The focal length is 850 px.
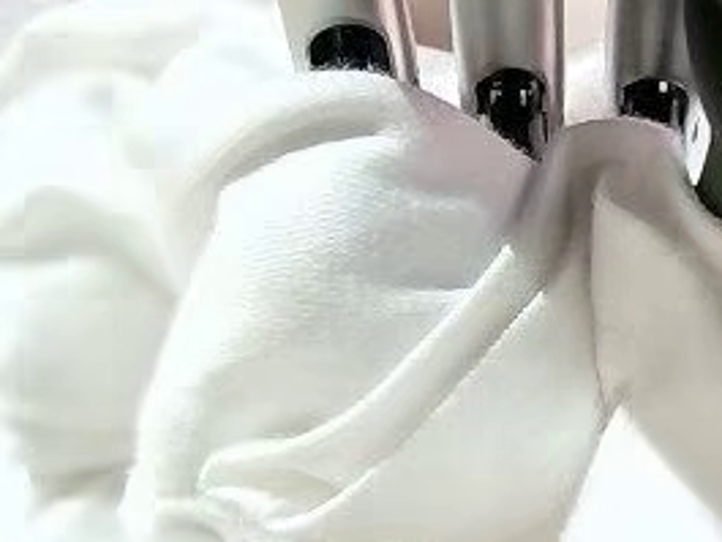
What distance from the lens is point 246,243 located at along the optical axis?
0.278 ft

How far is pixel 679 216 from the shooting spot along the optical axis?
0.238 ft

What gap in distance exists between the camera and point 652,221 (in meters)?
0.074

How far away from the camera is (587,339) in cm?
7.8

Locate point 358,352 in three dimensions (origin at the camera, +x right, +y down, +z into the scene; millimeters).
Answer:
(0, 8, 82)

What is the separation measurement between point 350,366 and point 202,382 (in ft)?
0.047

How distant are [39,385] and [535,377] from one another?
0.062m

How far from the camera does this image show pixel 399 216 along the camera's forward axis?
3.14 inches

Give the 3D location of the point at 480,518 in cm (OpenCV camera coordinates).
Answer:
(1.2, 2.5, 8.4)

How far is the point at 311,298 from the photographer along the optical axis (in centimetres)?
8.1

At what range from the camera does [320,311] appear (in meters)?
0.081

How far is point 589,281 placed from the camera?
0.077 m

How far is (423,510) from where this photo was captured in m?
0.083

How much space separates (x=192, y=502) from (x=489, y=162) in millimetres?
46

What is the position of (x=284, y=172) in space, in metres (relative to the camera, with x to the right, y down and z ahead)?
(-0.006, -0.009, 0.085)

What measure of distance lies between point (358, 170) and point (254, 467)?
0.100 feet
